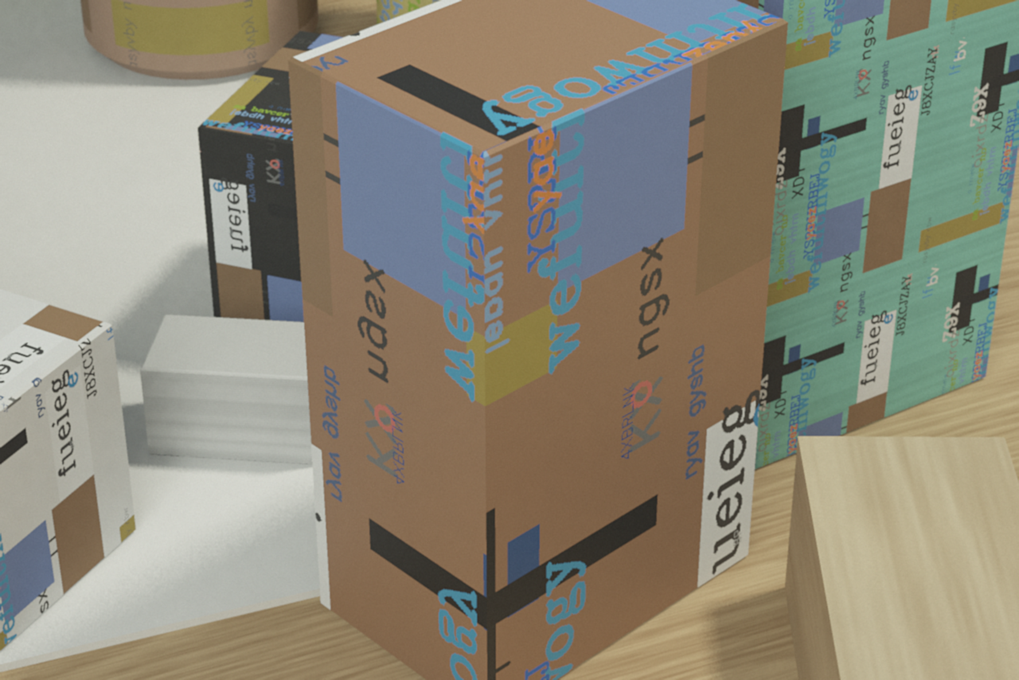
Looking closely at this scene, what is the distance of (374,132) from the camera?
0.45 metres

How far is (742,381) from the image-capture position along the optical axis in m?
0.53

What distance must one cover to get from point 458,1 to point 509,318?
0.08m

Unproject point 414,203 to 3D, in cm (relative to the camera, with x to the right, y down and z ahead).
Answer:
(-2.0, -2.8, 45.2)

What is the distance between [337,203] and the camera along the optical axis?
473 millimetres

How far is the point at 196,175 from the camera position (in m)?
0.73

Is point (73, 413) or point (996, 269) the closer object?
point (73, 413)

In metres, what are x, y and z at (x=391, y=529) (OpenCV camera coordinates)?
(-0.028, 0.044, 0.508)

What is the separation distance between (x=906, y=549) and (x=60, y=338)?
0.21 meters

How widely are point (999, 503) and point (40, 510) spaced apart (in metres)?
0.23

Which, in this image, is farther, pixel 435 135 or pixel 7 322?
pixel 7 322

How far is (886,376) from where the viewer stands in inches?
23.91

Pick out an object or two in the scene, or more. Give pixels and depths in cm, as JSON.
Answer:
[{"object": "block", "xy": [228, 390], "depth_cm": 58.2}]

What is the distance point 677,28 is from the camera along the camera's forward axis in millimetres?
478

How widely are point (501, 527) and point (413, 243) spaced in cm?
6.9

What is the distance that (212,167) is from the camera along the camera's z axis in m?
0.61

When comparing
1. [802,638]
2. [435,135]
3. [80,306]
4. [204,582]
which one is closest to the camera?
[435,135]

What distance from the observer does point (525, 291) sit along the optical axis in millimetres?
455
